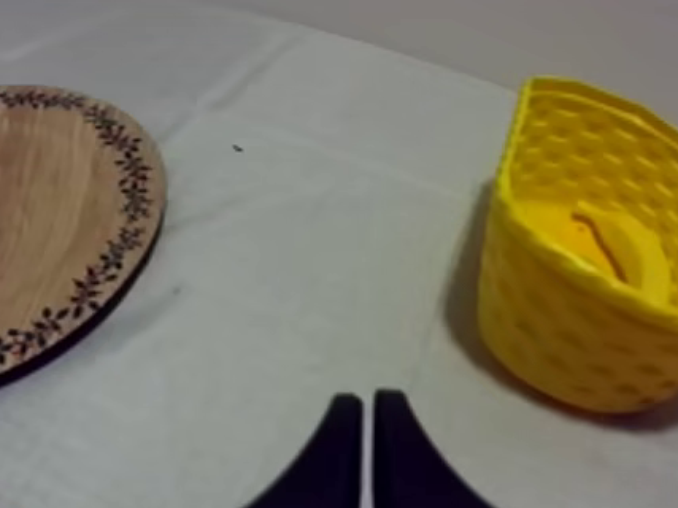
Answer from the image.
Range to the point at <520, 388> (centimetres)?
33.9 cm

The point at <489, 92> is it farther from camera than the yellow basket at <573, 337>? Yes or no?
Yes

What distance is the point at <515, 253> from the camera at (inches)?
11.3 in

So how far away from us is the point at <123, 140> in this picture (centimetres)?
42.6 cm

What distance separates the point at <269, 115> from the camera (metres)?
0.497 m

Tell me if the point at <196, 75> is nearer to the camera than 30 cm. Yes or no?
No

